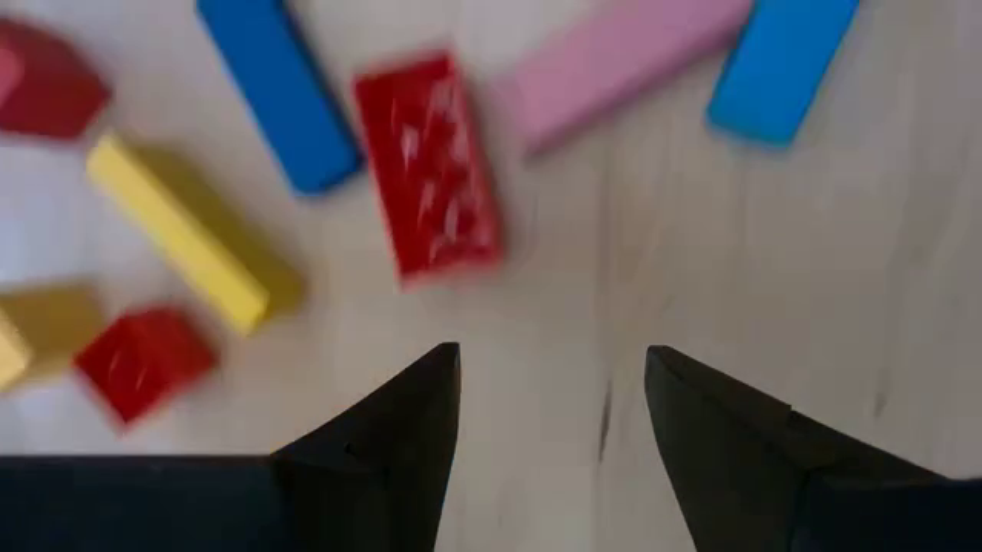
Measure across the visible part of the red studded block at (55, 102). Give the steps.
Physical size ≈ 3.4 cm
Edge pixels: (55, 37), (55, 138)
Size in the image = 138 - 37 = 101 px
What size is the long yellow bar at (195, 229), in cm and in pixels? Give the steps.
Physical size ≈ 7.7 cm
Edge pixels: (105, 135), (276, 313)
Size in the image = √((276 - 105)² + (313 - 135)²) = 247 px
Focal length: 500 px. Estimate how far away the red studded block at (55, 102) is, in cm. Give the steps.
Distance from the camera = focal length × physical size / size in the image = 500 × 3.4 / 101 = 16.8 cm
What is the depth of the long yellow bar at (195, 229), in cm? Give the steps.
Distance from the camera = focal length × physical size / size in the image = 500 × 7.7 / 247 = 15.6 cm
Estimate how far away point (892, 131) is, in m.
0.147
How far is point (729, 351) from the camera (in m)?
0.163
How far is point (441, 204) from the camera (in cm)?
14.8
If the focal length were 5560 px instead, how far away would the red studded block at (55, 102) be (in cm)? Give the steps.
Distance from the camera = focal length × physical size / size in the image = 5560 × 3.4 / 101 = 187.2 cm
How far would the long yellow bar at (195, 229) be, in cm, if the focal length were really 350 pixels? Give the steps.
Distance from the camera = focal length × physical size / size in the image = 350 × 7.7 / 247 = 10.9 cm
